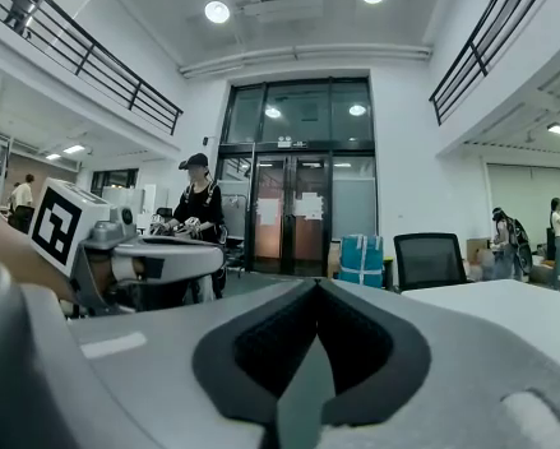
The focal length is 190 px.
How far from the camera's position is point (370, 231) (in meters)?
3.31

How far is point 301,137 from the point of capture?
3.68 meters

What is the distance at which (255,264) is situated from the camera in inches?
155.65

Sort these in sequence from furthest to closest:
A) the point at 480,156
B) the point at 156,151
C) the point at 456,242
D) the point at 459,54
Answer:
the point at 156,151 → the point at 480,156 → the point at 459,54 → the point at 456,242

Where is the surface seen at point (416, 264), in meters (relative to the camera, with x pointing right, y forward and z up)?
(0.861, 1.068, -0.297)

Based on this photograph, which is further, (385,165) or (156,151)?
(156,151)

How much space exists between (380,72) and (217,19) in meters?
3.52

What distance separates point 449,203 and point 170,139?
5.79m

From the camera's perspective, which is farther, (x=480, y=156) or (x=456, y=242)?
(x=480, y=156)

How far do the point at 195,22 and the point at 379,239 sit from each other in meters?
5.62

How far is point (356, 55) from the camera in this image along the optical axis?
9.249 ft

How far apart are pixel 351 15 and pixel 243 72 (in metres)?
2.76

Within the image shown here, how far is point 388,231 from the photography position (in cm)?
295.2

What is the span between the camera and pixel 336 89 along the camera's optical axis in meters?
3.45

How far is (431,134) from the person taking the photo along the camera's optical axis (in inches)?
102.81

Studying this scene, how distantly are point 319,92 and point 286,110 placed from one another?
2.830 ft

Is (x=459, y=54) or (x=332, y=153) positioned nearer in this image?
(x=459, y=54)

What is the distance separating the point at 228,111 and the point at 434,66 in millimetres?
4723

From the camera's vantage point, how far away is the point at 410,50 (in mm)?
2322

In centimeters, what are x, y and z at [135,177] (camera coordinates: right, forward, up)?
(-407.2, 483.1, 110.9)

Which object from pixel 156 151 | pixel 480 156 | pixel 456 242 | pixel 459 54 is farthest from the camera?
pixel 156 151

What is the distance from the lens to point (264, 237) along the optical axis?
152.98 inches

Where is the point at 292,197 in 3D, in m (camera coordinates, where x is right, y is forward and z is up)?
(0.239, 3.698, 0.525)
